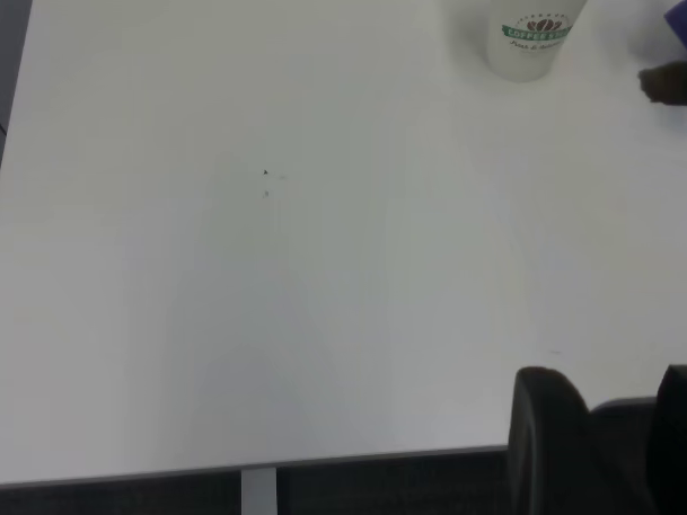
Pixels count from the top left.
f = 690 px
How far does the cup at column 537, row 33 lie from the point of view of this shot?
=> 55.8 cm.
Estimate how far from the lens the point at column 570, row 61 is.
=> 62.2 cm.
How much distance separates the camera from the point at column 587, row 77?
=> 61.4 cm.
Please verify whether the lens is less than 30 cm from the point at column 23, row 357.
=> No.
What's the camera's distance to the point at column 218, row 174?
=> 57.6 cm.
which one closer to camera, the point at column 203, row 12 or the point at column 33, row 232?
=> The point at column 33, row 232.
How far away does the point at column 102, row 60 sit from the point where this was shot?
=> 63.0 cm.
